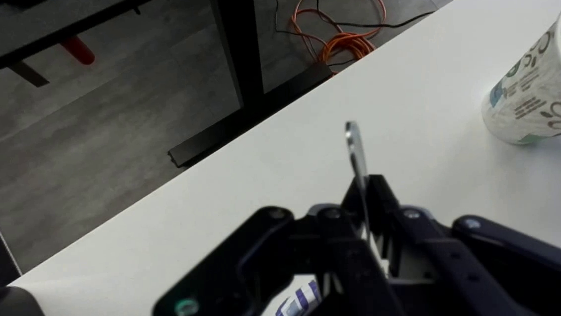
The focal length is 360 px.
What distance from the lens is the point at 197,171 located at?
31.4 centimetres

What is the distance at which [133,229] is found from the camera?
11.88 inches

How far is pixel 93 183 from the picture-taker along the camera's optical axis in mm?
1224

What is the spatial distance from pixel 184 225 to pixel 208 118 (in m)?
1.000

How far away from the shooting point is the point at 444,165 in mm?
315

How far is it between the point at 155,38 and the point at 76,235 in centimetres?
72.1

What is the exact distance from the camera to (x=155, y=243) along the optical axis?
0.981 ft

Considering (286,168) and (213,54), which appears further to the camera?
(213,54)

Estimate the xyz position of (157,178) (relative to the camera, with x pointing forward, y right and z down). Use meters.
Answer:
(1.227, -0.407, 0.068)

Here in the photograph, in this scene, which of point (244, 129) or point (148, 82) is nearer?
point (244, 129)

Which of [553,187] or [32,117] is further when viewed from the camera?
[32,117]

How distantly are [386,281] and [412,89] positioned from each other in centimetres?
28.1

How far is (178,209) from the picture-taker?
30.5 cm

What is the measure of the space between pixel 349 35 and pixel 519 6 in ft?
3.273

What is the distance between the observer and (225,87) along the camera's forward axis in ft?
4.245

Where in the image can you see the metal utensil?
(356,151)

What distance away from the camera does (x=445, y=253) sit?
96 millimetres

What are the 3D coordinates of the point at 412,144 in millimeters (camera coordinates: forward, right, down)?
(320, 117, -12)
